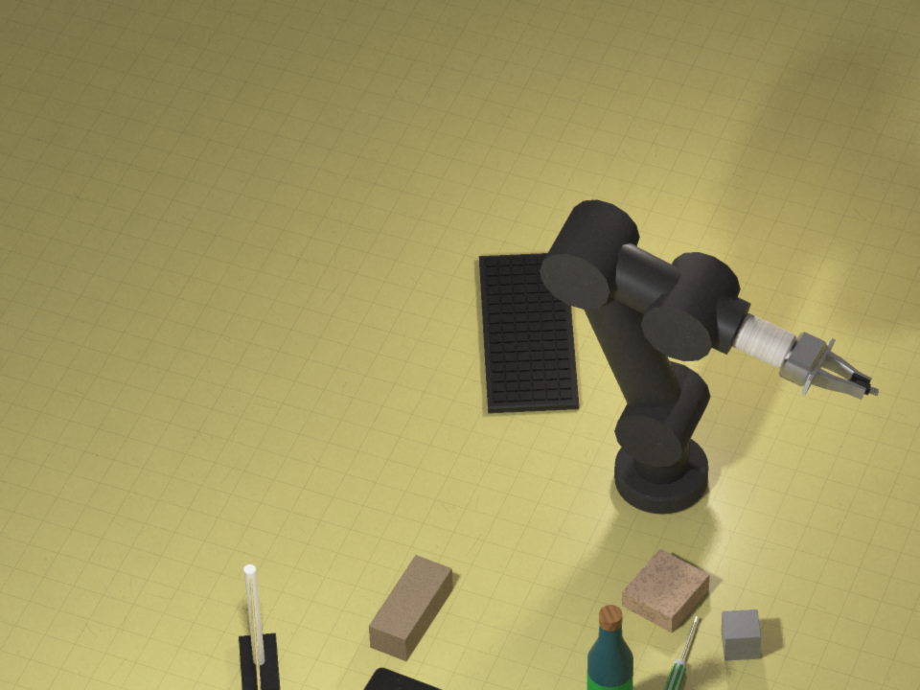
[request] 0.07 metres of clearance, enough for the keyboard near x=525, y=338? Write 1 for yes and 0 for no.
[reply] 0
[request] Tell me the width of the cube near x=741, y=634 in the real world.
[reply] 0.05 metres.
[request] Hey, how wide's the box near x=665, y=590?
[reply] 0.09 metres.
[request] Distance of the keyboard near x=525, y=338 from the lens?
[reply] 5.60 metres.
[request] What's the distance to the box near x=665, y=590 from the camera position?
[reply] 5.25 metres.
